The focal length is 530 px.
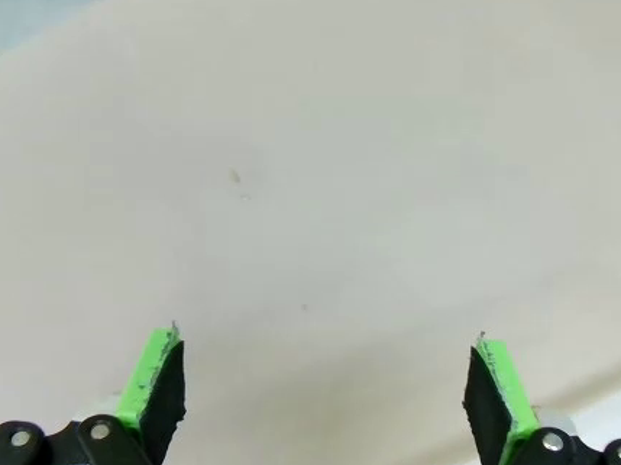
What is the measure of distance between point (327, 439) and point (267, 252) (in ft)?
0.393

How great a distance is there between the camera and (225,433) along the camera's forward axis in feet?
1.005

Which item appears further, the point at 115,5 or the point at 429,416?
the point at 115,5

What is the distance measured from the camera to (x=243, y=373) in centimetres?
30.9

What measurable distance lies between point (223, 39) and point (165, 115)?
0.207 ft

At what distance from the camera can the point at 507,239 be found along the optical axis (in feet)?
0.999

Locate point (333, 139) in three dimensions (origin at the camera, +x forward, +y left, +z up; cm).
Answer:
(31.7, -1.4, 5.7)

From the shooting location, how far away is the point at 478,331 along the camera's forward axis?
0.988 ft

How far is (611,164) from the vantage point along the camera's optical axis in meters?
0.303

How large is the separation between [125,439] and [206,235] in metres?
0.230

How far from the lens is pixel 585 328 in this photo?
296 millimetres

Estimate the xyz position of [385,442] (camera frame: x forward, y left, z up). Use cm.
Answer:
(29.9, -4.6, -12.7)

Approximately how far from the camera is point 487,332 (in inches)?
11.84

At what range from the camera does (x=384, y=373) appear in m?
0.303

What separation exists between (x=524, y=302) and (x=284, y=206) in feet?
0.519

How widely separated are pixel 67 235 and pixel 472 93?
28.0 centimetres

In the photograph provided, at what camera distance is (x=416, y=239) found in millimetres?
309

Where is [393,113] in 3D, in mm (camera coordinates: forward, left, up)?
(316, -51, 73)

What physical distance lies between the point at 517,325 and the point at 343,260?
0.374ft
